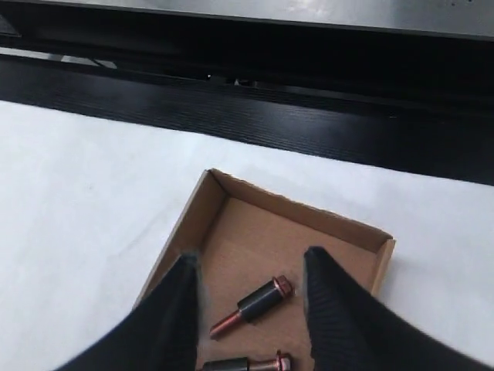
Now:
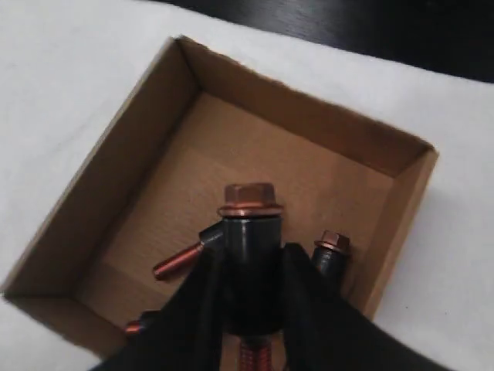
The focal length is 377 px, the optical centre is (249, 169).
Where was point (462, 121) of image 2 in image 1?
[421, 207]
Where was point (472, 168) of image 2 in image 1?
[431, 247]
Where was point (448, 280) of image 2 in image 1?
hidden
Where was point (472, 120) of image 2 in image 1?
[429, 205]
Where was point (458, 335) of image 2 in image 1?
out of view
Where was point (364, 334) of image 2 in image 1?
on the gripper
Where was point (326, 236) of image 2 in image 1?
hidden
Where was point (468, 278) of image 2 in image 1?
hidden
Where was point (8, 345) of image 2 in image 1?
out of view
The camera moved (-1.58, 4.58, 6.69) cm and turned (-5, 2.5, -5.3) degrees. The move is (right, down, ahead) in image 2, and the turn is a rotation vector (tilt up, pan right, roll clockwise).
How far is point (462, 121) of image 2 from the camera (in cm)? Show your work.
In image 1: (421, 207)
Lens distortion: small
Corrected for the turn = (421, 207) rotated by (5, -2.5, 5.3) degrees = (398, 188)
Shift in y = 188 − 121 = 67 px
Pixels from centre = 188 − 169 = 19 px
Depth = (focal length × move down − pixels from centre × move ahead) ÷ shift = (377 × 4.58 − 19 × 6.69) ÷ 67 = (1726.66 − 127.11) ÷ 67 = 1599.55 ÷ 67 = 23.9 cm
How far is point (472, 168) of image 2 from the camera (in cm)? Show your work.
In image 1: (431, 247)
Lens distortion: small
Corrected for the turn = (431, 247) rotated by (5, -2.5, 5.3) degrees = (402, 227)
Shift in x = 402 − 472 = -70 px
Pixels from centre = 402 − 249 = 153 px
Depth = (focal length × move right − pixels from centre × move ahead) ÷ shift = (377 × (-1.58) − 153 × 6.69) ÷ (-70) = (-595.66 − 1023.57) ÷ (-70) = -1619.23 ÷ (-70) = 23.1 cm
